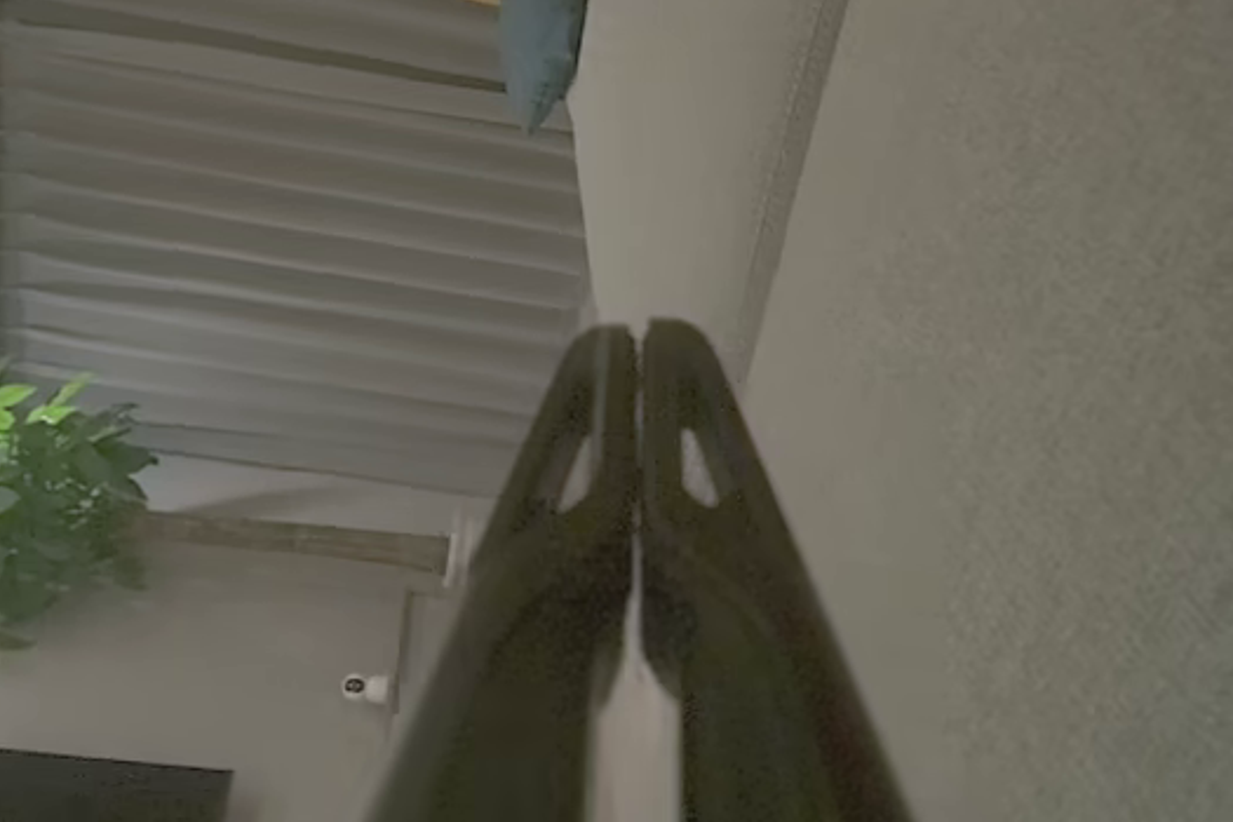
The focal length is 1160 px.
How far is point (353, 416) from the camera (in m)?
4.431
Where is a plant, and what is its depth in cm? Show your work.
Location: (24, 496)
Edges: (16, 649), (44, 402)
Size in the image = √((44 − 16)² + (649 − 402)²) = 249 px
Actual size ≈ 73.6 cm
Distance = focal length × actual size ÷ size in the image = 1160 × 73.6 ÷ 249 = 342.9 cm
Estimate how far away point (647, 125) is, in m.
0.897
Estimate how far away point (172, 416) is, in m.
4.350
